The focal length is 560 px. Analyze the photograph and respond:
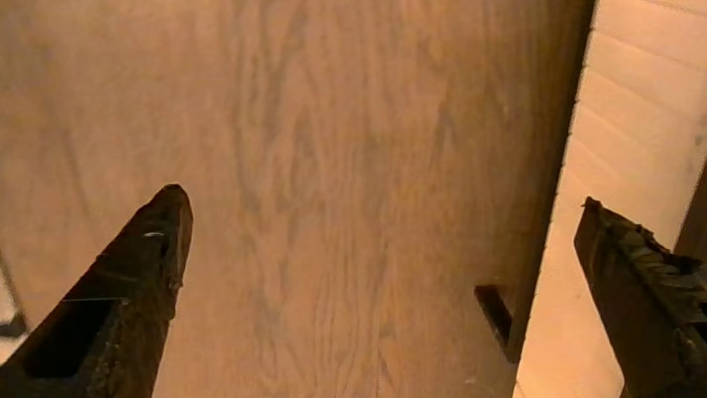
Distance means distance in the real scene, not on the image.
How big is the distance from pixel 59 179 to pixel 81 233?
0.052 metres

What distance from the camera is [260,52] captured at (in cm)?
43.0

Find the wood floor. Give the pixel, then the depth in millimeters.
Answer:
(316,190), 487 millimeters

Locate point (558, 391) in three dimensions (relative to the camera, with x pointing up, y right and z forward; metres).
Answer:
(-0.135, 0.143, 0.381)

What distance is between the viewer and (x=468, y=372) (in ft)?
1.992

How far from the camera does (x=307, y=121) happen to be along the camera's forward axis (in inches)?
18.07

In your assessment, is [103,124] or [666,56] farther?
[103,124]

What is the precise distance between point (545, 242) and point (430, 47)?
6.89 inches

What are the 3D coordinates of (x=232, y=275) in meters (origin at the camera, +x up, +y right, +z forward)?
(-0.072, -0.114, 0.513)

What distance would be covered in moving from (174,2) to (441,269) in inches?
12.93

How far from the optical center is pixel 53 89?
421 mm

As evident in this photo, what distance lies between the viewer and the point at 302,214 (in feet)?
1.622

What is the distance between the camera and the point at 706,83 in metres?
0.244

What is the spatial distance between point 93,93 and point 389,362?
0.383 meters

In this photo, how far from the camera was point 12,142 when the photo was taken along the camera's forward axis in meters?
0.433

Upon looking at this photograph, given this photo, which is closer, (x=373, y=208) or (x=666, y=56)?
(x=666, y=56)

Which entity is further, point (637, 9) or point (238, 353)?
point (238, 353)

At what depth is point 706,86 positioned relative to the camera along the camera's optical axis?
24.4cm
